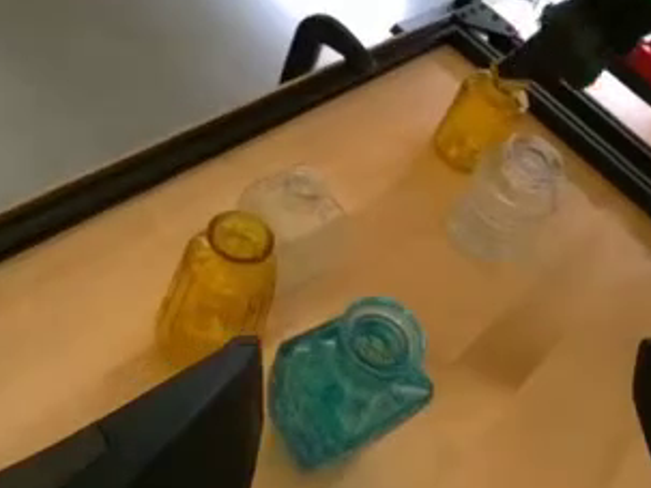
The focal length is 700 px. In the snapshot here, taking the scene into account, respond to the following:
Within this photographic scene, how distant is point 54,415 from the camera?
406mm

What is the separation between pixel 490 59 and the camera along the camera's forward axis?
2.432 feet

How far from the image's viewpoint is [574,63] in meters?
0.481

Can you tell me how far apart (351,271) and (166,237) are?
0.449 ft

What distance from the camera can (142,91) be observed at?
6.124 ft

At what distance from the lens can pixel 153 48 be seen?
1979 millimetres

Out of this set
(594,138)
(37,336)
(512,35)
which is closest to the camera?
(37,336)

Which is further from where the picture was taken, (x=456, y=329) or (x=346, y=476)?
(x=456, y=329)

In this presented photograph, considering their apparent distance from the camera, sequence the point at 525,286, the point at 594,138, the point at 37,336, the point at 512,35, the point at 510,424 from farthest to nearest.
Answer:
the point at 512,35 → the point at 594,138 → the point at 525,286 → the point at 510,424 → the point at 37,336

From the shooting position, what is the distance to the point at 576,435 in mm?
502

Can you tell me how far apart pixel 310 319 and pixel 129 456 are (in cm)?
42.7

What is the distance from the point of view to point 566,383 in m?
0.526

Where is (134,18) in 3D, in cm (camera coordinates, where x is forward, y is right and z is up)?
(202.9, -54.1, 64.4)

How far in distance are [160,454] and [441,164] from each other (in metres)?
0.586

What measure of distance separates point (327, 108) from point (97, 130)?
1238 millimetres

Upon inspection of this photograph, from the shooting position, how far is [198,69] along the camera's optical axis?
1.981 meters

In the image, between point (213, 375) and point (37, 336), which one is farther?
point (37, 336)

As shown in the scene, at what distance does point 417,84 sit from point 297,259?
12.06 inches

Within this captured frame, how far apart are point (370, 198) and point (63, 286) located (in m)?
0.249

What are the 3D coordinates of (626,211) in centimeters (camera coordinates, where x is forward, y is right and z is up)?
(67.9, 30.4, 3.3)

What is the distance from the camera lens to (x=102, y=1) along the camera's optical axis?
2030 millimetres

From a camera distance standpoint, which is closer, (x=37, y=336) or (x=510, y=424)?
(x=37, y=336)

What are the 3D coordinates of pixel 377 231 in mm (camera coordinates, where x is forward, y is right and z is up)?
(564, 43, 11)
